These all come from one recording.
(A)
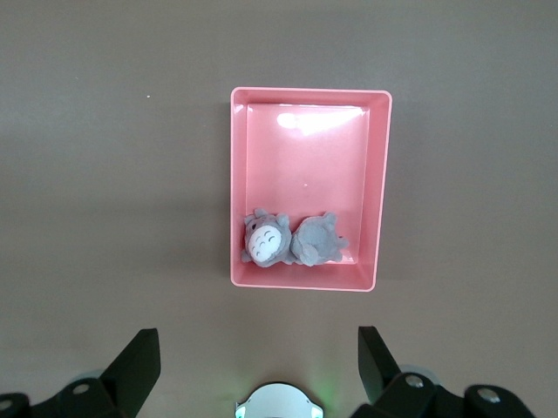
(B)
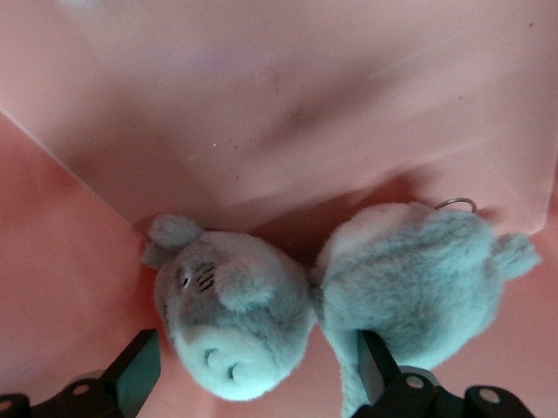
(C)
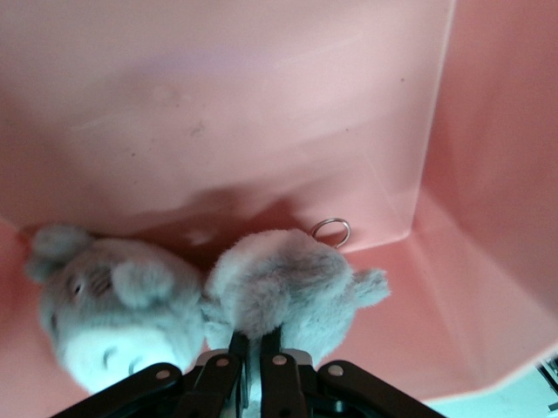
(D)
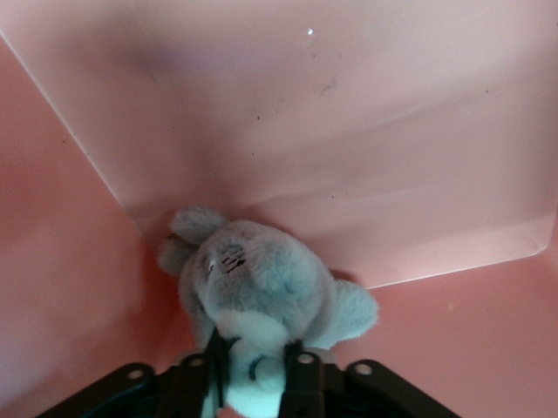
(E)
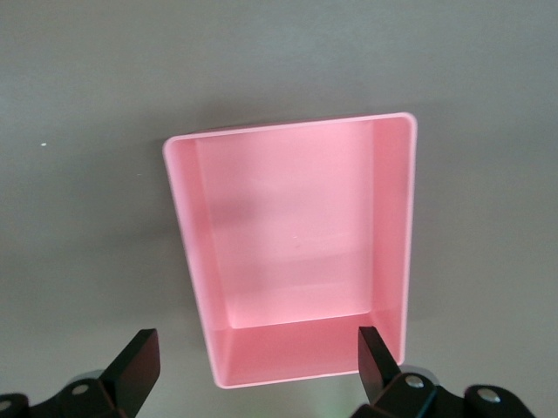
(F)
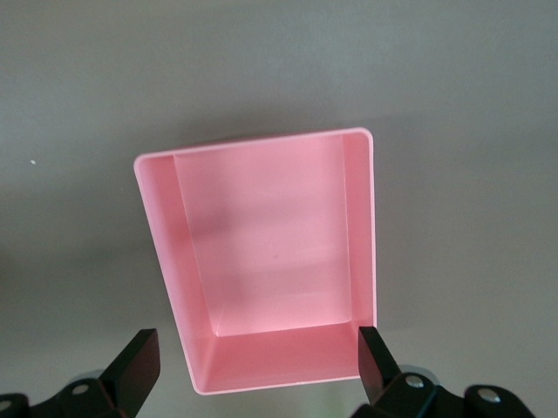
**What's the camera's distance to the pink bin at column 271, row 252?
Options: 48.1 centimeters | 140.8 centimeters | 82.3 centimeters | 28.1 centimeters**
48.1 centimeters

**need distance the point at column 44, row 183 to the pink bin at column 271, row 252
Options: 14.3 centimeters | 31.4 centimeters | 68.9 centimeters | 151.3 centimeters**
31.4 centimeters

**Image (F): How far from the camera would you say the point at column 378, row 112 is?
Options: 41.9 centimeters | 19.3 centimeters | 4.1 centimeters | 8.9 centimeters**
41.9 centimeters

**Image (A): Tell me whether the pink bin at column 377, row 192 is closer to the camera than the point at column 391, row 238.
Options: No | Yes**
Yes

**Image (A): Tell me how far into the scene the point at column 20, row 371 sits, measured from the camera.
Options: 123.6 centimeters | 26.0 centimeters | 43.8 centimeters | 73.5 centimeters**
73.5 centimeters

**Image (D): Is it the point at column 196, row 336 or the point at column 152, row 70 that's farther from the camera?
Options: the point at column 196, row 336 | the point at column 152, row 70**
the point at column 196, row 336

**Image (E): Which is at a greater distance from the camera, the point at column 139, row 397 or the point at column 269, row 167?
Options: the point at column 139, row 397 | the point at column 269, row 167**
the point at column 269, row 167

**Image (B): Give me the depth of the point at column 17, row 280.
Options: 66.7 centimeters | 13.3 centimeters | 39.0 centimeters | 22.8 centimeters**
13.3 centimeters

